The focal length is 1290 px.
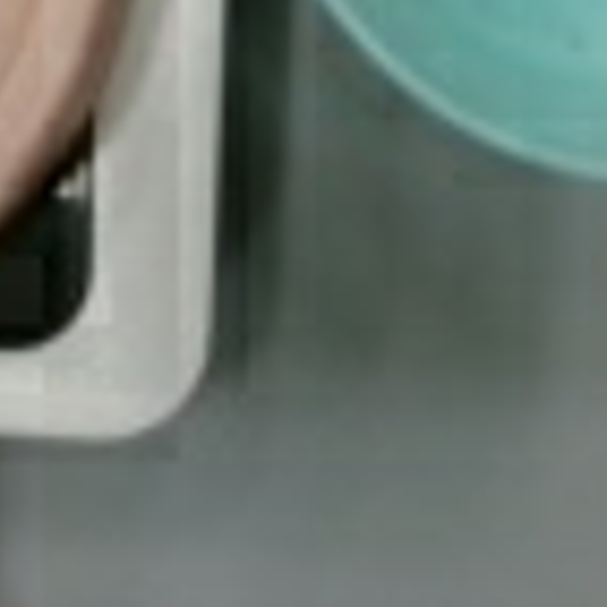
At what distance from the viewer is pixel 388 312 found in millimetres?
241

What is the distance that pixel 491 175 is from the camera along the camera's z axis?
23.5 cm

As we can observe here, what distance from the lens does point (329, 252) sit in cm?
24.0

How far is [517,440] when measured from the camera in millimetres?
243

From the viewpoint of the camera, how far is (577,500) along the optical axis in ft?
0.801

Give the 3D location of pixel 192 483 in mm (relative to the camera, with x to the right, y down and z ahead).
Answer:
(-22, 35, 250)

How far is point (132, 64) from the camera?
0.204m

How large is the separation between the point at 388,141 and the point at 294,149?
1.7 centimetres

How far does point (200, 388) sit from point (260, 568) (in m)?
0.038

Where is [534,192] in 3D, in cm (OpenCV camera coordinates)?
(4.2, -2.0, 23.5)

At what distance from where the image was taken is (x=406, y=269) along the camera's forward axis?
240 mm

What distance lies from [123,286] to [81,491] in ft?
0.194

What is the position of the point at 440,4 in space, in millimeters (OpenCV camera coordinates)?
(23, -50, 216)

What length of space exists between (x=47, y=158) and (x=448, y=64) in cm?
6.3

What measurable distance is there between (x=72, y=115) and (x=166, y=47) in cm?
1.9

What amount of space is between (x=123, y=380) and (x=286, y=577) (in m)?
0.061

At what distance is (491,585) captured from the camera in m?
0.248

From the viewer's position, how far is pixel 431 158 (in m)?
0.235
